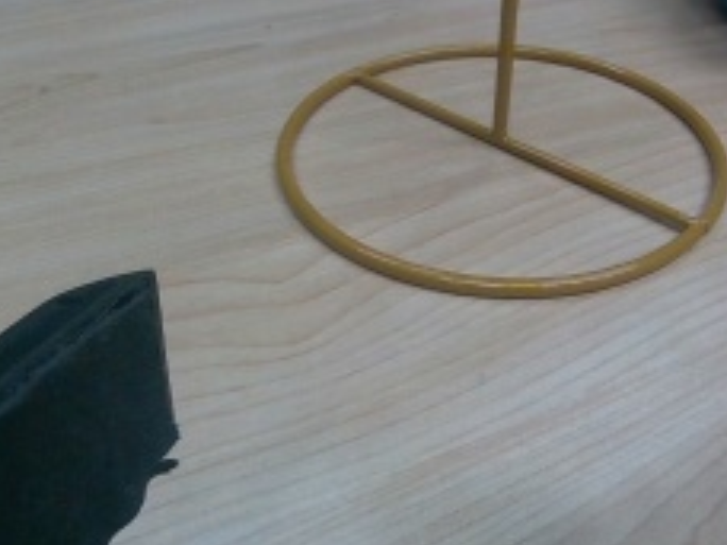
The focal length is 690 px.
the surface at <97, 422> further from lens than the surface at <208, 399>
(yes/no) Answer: no
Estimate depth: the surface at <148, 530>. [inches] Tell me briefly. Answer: About 5.9 inches from the camera.
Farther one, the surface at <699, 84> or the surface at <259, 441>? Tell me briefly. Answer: It's the surface at <699, 84>.
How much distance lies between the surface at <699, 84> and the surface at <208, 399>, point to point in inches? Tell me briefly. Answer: Somewhere around 9.4 inches.
